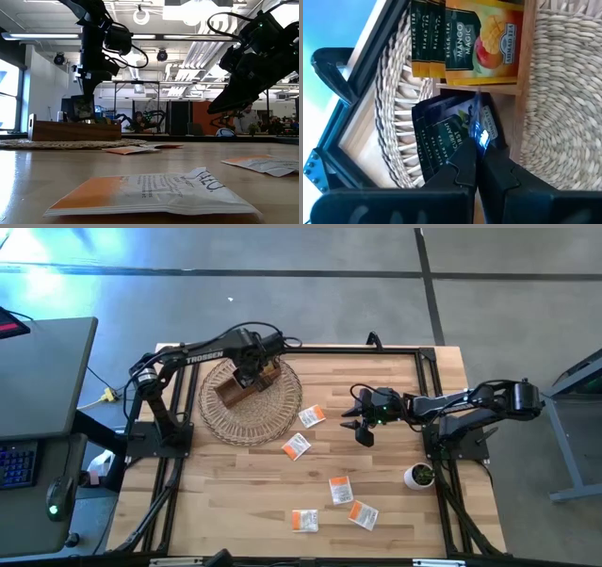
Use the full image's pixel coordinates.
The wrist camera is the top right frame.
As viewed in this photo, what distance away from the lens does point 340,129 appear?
29.6 cm

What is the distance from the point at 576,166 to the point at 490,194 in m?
0.163

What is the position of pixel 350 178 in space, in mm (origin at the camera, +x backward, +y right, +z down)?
(-299, -149, 98)

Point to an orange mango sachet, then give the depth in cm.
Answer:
(478, 40), 15.3 cm

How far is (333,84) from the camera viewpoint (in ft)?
0.797

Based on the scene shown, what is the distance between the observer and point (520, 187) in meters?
0.058

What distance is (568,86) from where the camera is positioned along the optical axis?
0.179 m

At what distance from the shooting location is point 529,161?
0.687 ft

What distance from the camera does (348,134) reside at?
0.304 metres

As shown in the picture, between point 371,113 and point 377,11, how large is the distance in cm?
12.8

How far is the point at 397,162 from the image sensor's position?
0.277 metres

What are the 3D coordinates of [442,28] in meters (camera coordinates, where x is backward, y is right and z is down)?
(-0.147, -0.007, -0.060)

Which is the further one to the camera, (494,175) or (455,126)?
(455,126)

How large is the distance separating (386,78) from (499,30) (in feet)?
0.487

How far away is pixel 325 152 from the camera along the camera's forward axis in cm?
30.7

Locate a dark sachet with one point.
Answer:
(449, 133)

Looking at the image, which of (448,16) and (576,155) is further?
(576,155)

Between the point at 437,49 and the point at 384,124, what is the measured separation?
0.503 ft

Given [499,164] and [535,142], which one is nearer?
[499,164]
